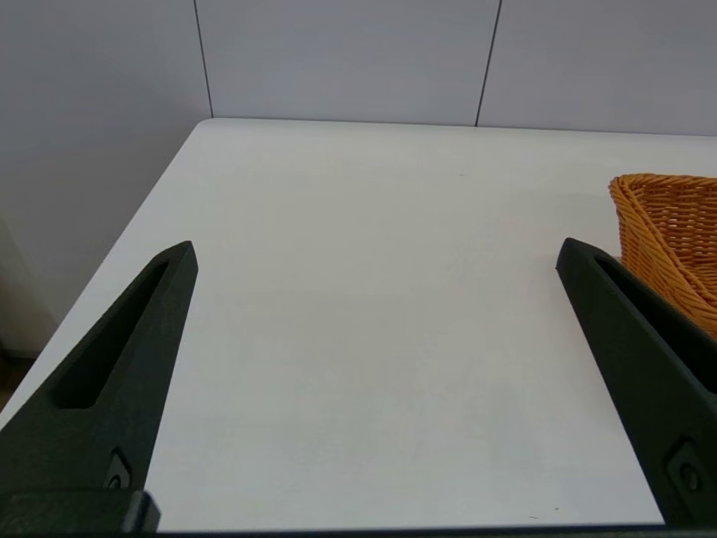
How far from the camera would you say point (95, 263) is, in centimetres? Roughly 90.2 cm.
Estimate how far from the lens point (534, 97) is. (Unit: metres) The depth is 0.688 m.
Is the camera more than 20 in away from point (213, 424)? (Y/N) N
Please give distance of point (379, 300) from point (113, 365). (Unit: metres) They're about 0.345 m apart.
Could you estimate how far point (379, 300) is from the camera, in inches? Point (379, 300) sits about 16.7 in away.
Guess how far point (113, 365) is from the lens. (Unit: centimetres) I'd say 8.5 cm.
